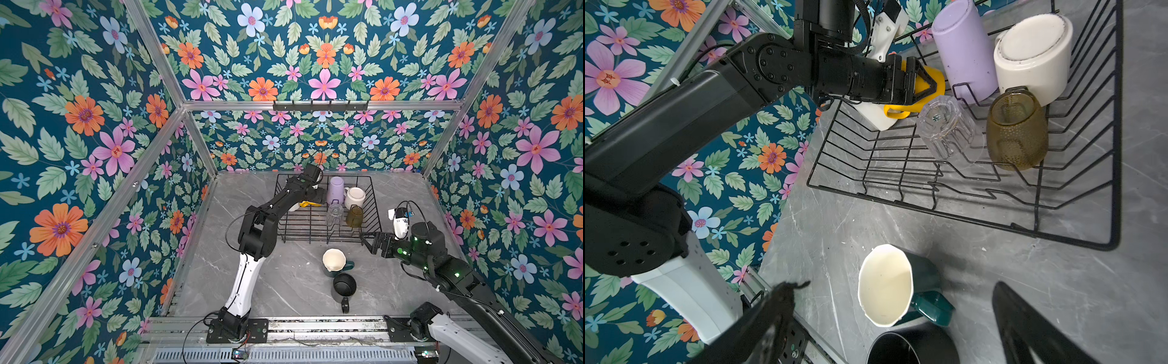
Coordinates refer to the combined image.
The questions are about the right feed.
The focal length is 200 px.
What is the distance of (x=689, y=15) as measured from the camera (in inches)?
22.83

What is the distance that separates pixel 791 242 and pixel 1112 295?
0.651 meters

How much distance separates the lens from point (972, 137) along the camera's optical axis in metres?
0.305

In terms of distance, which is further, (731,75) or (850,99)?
(850,99)

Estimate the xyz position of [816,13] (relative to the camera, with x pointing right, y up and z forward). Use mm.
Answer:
(-90, 185, 247)

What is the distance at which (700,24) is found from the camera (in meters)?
0.575

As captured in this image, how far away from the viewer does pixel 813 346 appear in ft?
1.351

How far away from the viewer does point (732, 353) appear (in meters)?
0.058

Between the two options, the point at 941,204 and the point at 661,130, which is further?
the point at 941,204

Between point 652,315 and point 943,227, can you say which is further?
point 652,315

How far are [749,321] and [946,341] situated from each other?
10.97 inches

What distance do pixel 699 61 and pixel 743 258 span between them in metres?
0.589

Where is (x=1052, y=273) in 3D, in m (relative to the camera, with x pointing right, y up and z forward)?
(0.193, -0.109, 0.243)

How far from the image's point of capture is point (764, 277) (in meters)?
0.617

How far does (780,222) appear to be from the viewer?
2.241 feet

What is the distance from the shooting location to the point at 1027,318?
2.68 inches

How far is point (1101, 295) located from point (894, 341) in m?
0.234
